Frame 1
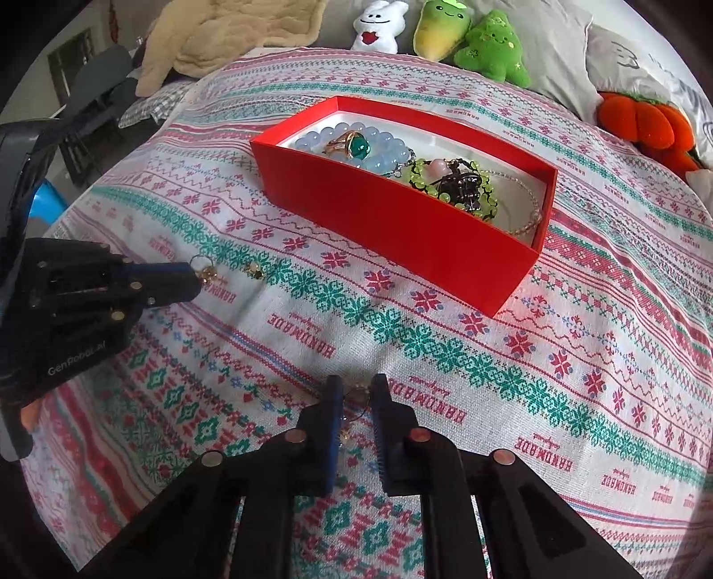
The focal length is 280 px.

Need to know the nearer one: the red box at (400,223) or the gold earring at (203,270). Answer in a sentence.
Of the red box at (400,223) and the gold earring at (203,270), the camera is closer to the red box.
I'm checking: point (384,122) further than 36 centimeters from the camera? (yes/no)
No.
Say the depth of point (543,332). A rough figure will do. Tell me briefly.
Measured from the camera, point (543,332) is 13 centimeters away.
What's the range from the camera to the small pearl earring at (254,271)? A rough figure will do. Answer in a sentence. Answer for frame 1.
Looking through the camera, the small pearl earring at (254,271) is about 16 centimeters away.
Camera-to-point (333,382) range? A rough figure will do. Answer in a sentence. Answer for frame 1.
Relative to the camera, point (333,382) sits at a depth of 11 centimeters.
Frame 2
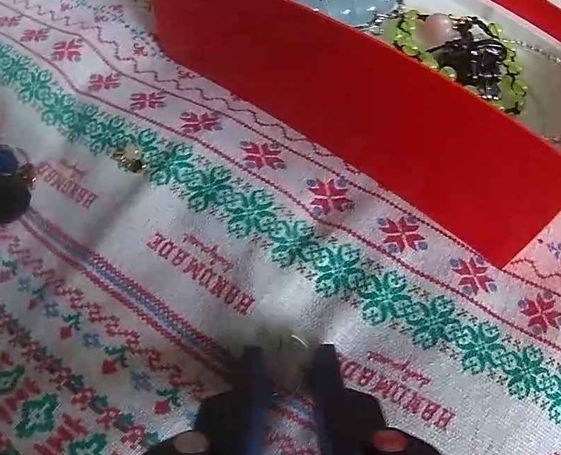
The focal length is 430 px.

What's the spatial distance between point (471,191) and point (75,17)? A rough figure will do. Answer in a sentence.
A string stretched from point (471,191) to point (75,17) would measure 20 centimeters.
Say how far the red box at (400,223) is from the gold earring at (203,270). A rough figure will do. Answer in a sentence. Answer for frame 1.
The gold earring at (203,270) lies at a distance from the red box at (400,223) of about 13 centimeters.
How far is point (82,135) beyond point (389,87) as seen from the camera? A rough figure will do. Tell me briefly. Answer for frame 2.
Depth-wise, point (82,135) exceeds point (389,87) by 4 centimeters.
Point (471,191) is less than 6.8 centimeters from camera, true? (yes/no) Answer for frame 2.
No.
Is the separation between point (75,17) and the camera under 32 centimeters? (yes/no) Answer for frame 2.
Yes.
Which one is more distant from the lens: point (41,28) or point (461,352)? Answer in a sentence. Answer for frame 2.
Of point (41,28) and point (461,352), the more distant from the viewpoint is point (41,28).
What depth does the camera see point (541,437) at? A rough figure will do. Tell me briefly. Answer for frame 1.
Point (541,437) has a depth from the camera of 10 centimeters.
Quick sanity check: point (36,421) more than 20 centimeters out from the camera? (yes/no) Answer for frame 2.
No.
